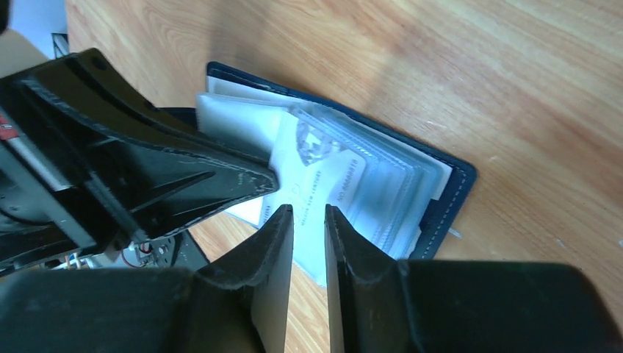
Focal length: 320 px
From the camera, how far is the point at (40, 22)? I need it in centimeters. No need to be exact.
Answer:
46 centimeters.
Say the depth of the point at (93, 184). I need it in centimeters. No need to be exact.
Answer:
15 centimeters.
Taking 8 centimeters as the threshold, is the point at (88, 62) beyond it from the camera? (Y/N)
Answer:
Y.
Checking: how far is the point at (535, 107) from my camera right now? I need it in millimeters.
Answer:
106 millimeters.
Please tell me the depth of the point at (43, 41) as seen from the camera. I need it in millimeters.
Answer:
485 millimeters.
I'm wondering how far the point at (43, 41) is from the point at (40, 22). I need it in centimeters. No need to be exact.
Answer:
3 centimeters.
